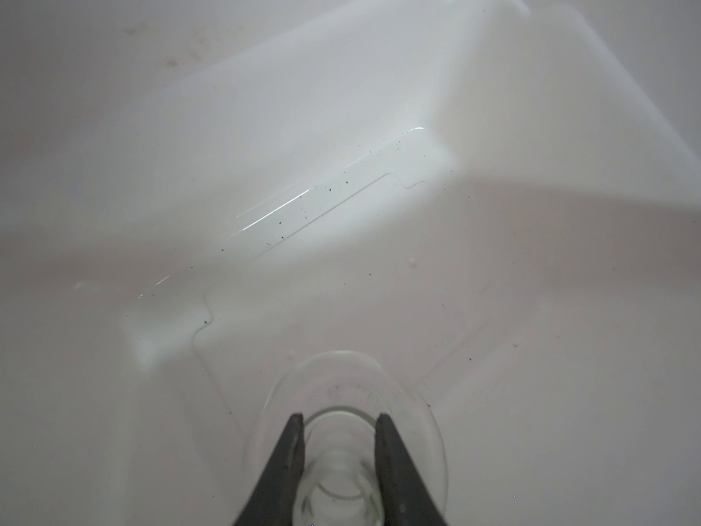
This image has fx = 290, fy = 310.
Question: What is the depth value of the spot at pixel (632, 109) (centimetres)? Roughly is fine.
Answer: ~15 cm

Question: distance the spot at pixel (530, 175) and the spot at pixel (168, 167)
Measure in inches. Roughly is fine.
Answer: ~8 in

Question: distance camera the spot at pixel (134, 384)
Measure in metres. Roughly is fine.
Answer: ~0.18 m

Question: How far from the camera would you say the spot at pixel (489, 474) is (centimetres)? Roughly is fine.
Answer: ~21 cm

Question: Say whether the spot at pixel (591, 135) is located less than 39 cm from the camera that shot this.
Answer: Yes

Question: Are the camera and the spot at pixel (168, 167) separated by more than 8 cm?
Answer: Yes

